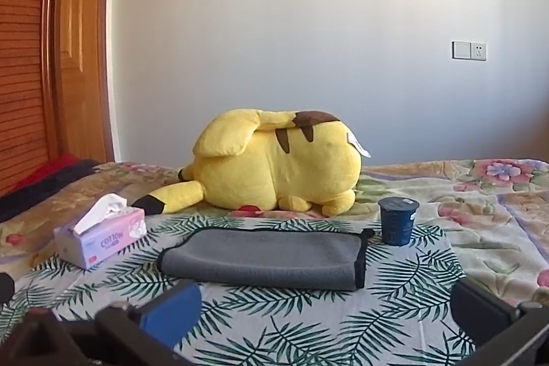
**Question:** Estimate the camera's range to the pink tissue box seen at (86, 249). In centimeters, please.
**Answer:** 49.4 centimeters.

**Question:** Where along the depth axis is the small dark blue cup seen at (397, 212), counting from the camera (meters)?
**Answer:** 0.592 meters.

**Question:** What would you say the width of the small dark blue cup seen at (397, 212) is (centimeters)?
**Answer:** 5.4 centimeters.

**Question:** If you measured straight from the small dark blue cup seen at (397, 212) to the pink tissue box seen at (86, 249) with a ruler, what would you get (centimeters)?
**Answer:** 49.7 centimeters.

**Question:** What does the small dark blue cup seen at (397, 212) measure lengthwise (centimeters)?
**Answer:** 7.9 centimeters.

